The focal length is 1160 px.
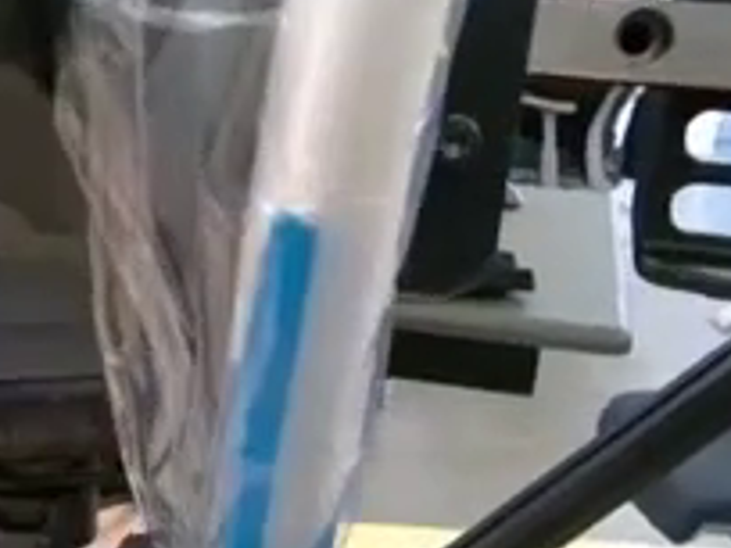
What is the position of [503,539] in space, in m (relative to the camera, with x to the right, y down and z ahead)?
(0.051, 0.102, 0.458)

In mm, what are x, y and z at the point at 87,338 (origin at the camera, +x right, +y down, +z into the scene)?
(-110, 25, 448)

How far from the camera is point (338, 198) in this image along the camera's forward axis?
0.227ft

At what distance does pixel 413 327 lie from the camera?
33.91 inches

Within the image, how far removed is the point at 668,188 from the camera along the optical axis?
159 millimetres

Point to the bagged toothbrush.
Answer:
(281, 334)

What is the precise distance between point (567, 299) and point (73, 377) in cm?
50.3

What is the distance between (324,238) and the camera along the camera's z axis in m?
0.070

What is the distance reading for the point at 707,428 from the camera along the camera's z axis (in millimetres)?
445

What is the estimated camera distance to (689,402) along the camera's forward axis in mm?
446

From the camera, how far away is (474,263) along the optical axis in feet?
0.441

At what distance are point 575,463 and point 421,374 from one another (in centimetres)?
42.7

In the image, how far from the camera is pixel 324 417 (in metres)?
0.073
